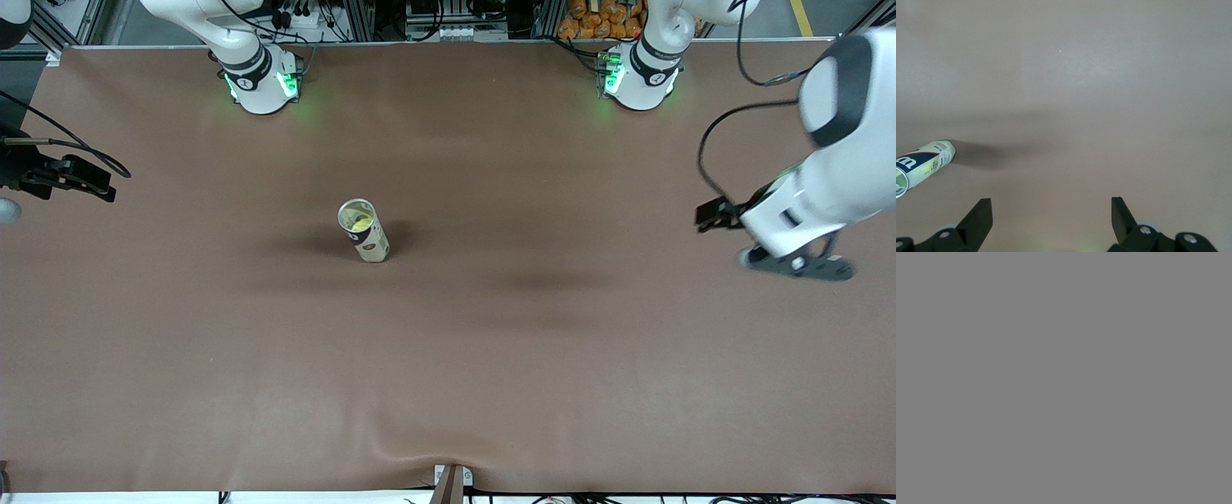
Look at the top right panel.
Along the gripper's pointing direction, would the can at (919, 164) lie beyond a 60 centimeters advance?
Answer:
Nope.
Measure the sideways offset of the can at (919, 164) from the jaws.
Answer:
31.7 centimeters left.
